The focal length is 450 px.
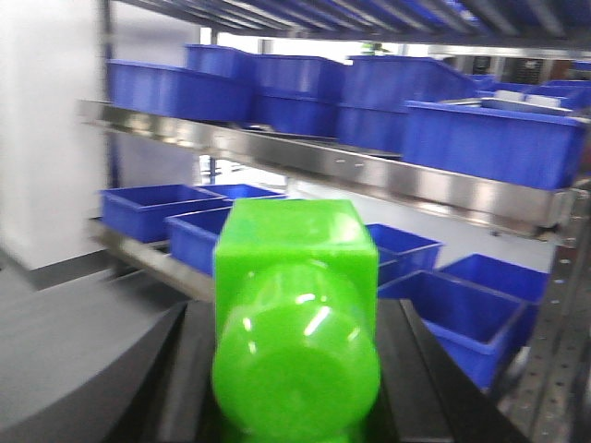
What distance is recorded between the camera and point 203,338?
102 mm

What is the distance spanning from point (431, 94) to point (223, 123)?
0.928 m

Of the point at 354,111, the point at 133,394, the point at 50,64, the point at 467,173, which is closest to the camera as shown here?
the point at 133,394

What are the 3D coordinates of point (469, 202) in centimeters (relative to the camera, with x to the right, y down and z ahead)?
(40.1, 0.4, 98.5)

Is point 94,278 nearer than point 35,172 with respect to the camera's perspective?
No

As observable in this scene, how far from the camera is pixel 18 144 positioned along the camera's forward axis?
6.810 ft

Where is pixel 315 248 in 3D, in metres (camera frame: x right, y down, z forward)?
(0.006, 0.010, 0.091)

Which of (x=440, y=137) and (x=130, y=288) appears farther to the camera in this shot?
(x=130, y=288)

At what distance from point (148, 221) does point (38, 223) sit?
2.040 feet

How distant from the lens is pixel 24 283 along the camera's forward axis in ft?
7.769

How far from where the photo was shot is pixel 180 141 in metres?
1.634

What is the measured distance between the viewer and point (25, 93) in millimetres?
2048

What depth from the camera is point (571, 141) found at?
2.920 feet

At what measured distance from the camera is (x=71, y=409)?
2.84 inches

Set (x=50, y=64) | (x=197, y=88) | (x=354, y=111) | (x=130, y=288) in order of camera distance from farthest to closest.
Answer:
(x=130, y=288)
(x=50, y=64)
(x=197, y=88)
(x=354, y=111)

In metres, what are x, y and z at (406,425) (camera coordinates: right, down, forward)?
(0.020, 0.036, 0.073)

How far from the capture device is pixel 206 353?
0.098m

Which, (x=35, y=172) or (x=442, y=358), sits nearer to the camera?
(x=442, y=358)

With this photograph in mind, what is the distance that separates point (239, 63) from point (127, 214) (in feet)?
2.735

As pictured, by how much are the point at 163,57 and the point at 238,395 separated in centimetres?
242.1

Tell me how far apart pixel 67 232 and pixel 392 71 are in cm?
183.1

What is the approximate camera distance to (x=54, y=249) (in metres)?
2.309
